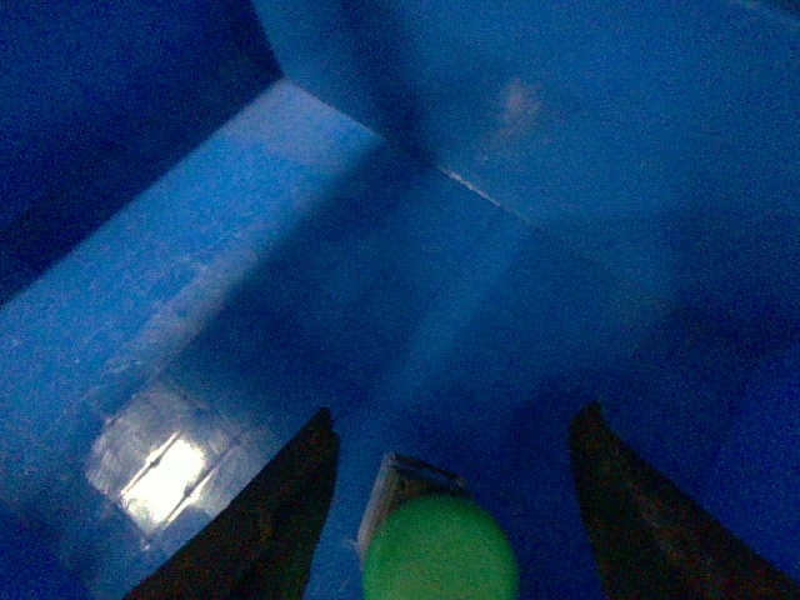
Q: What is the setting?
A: It looks like the inside of a blue bin or tub.
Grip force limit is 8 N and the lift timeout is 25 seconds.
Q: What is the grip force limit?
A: 8 N
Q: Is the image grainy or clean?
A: Grainy
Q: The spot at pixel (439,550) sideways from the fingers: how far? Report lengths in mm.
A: left: 3 millimetres
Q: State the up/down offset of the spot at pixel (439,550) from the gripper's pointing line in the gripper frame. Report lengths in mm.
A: down: 18 millimetres
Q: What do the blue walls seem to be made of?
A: They seem to be made of smooth, slightly shiny plastic.
